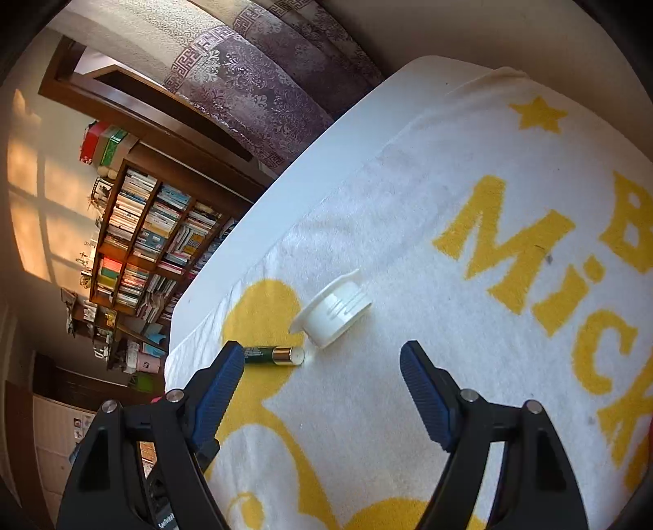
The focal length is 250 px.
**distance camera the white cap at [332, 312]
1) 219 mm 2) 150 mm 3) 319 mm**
2)

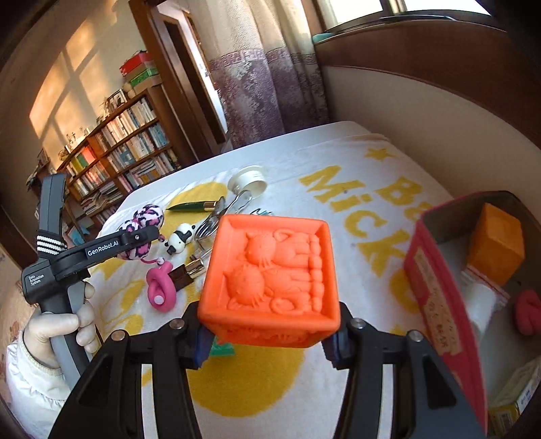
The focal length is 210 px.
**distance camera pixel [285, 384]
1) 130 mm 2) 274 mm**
1)

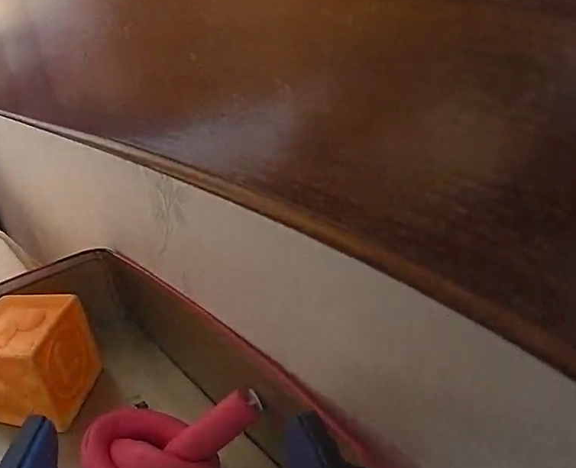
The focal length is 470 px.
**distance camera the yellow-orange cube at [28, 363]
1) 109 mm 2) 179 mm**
2)

